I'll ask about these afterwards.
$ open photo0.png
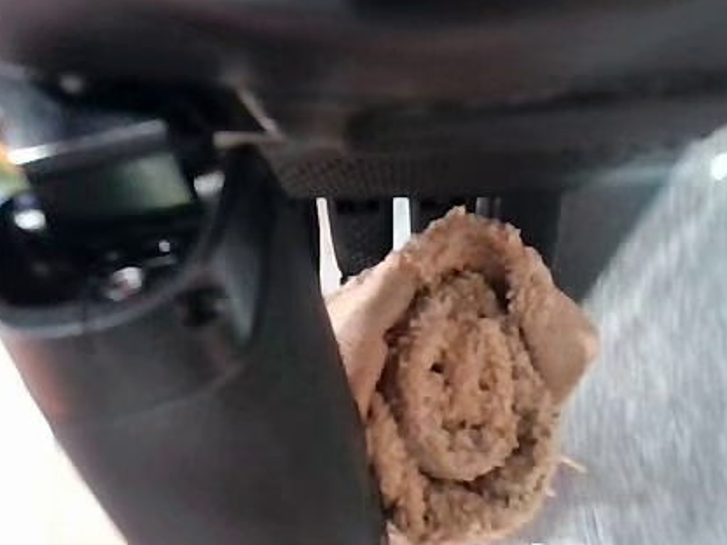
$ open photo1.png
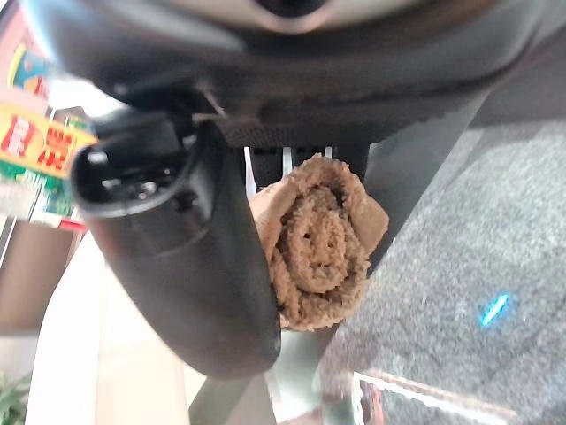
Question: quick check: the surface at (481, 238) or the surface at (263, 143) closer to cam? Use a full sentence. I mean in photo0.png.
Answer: Looking at the surface at (481, 238) and the surface at (263, 143), what sits nearer the lens is the surface at (263, 143).

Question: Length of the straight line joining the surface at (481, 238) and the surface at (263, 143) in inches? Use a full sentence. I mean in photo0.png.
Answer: distance from the surface at (481, 238) to the surface at (263, 143) is roughly 1.5in

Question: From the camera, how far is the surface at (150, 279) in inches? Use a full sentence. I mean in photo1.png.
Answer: The surface at (150, 279) appears at a camera distance of 2.4in.

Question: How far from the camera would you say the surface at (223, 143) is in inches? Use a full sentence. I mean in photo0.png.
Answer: The surface at (223, 143) has a depth from the camera of 2.6in.

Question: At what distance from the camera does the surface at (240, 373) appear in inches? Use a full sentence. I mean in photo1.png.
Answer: The camera sees the surface at (240, 373) at a depth of 3.4in.

